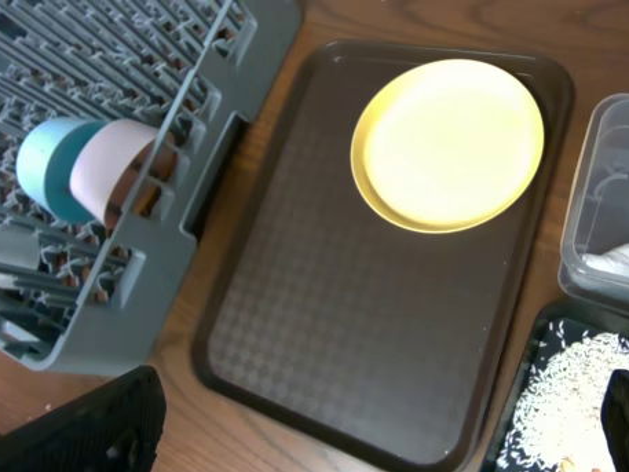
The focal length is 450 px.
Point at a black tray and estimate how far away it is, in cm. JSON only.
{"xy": [355, 324], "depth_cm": 42.5}
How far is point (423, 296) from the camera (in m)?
0.413
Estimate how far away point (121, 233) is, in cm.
42.4
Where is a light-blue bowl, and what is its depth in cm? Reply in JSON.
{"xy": [55, 142], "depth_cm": 43.1}
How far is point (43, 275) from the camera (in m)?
0.528
